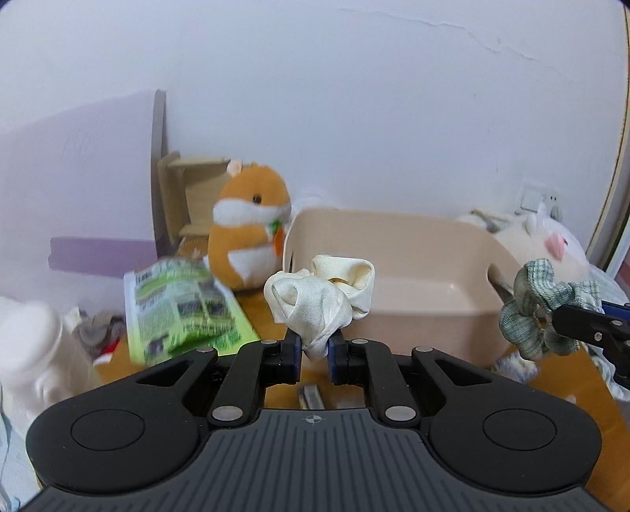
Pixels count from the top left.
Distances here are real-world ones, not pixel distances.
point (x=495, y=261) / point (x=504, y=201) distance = 0.305 m
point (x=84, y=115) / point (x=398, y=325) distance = 0.692 m
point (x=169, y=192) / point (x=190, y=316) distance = 0.277 m
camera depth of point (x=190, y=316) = 0.329 m
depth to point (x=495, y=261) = 0.374 m
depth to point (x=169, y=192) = 0.489 m
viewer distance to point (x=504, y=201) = 0.578 m
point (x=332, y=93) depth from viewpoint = 0.477 m
